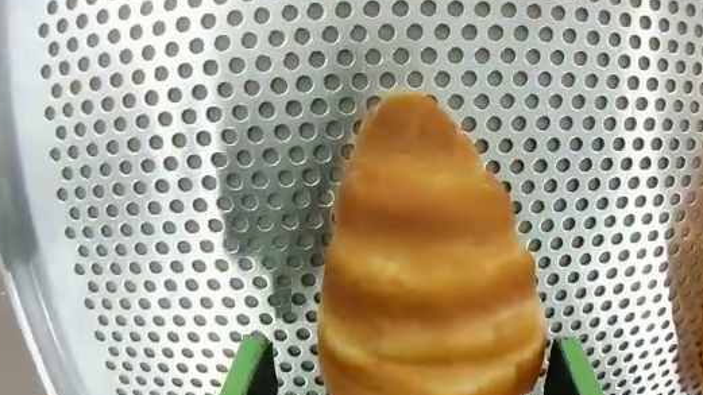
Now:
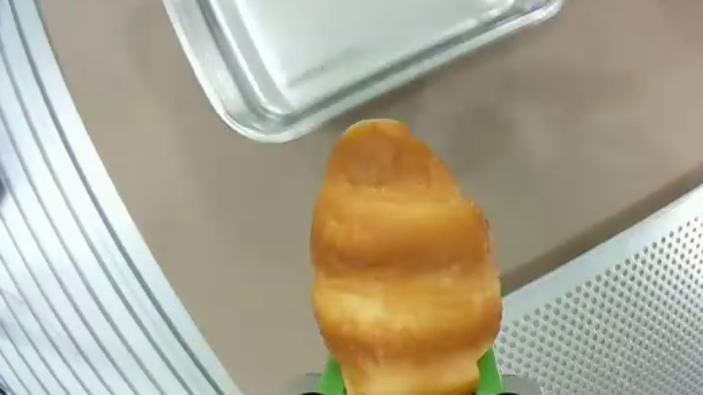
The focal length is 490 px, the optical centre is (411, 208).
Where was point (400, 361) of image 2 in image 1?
moved
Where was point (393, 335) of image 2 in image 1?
moved
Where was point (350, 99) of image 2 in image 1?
out of view
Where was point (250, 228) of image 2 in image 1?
out of view
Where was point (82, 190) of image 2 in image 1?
out of view
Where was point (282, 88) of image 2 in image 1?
out of view
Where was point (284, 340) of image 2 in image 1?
out of view
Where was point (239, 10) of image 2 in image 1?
out of view
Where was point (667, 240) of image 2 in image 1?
out of view
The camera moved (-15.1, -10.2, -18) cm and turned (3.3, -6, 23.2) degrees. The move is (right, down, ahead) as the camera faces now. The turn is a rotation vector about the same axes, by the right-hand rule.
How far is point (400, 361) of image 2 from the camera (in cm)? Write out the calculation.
Match in image 1: it moved, so can't triangulate
Depth ~ 10.2 cm
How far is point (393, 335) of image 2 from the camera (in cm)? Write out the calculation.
Match in image 1: it moved, so can't triangulate
Depth ~ 10.1 cm
